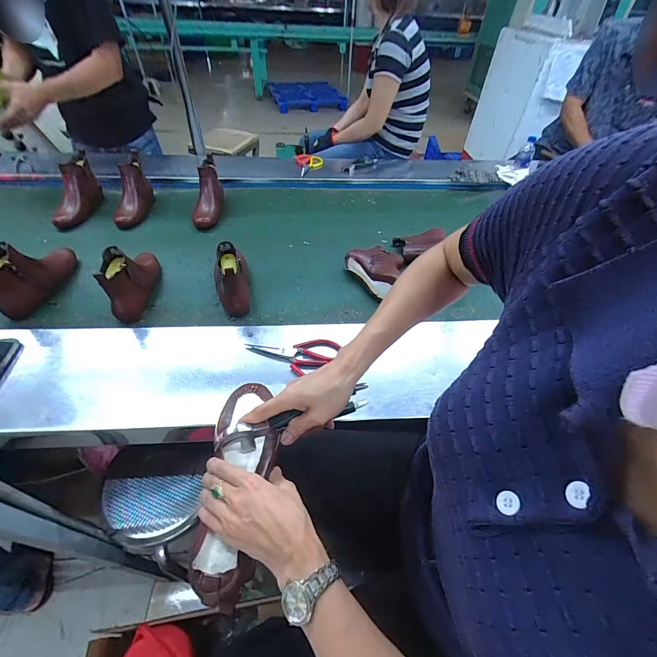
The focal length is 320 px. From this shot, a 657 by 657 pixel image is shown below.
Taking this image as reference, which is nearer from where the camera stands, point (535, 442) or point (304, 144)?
point (535, 442)

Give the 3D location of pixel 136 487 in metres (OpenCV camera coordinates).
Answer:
(-0.440, 0.365, 0.722)

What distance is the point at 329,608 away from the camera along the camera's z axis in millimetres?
259

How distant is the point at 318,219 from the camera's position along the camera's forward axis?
3.469ft

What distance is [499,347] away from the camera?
21.9 centimetres

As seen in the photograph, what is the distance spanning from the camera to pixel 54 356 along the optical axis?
2.064 feet

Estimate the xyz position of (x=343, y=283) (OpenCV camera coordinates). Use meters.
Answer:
(0.041, -0.121, 0.847)

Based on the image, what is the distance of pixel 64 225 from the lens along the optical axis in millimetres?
944

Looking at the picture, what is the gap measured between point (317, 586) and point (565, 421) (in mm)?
243

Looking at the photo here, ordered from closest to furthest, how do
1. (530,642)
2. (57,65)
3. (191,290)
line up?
(530,642) → (191,290) → (57,65)

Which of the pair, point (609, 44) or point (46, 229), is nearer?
point (46, 229)

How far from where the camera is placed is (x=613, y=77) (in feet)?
3.891

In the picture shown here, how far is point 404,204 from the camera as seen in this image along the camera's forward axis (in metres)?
1.157

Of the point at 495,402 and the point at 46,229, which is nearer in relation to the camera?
the point at 495,402

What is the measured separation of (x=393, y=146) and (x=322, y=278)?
0.867 m

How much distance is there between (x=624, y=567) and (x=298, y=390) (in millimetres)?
285

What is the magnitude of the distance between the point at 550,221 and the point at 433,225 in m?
0.939

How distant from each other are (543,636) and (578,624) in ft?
0.056

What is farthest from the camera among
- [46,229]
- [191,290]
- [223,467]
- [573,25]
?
[573,25]

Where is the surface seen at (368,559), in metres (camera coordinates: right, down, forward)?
(0.065, 0.371, 0.507)

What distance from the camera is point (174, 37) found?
1056 mm

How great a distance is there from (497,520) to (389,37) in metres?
1.350

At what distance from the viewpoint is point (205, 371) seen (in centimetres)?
62.1
